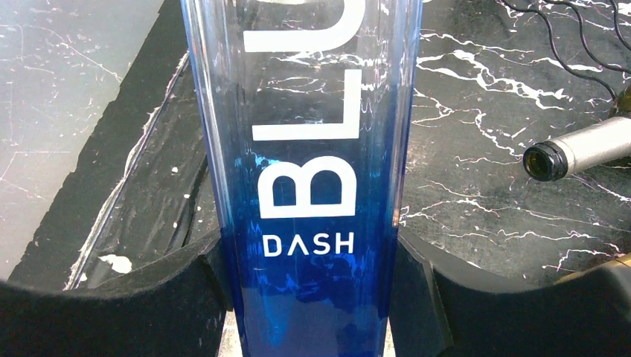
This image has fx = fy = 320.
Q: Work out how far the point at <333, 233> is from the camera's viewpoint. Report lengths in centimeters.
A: 10.0 centimeters.
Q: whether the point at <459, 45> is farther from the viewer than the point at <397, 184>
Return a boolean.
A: True
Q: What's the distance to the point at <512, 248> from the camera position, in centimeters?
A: 25.3 centimeters.
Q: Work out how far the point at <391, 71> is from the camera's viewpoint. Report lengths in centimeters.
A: 8.4 centimeters.
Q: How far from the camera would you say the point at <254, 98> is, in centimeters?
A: 8.4 centimeters.
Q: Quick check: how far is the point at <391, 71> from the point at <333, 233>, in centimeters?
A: 5.0 centimeters.
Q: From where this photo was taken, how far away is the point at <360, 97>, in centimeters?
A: 8.5 centimeters.
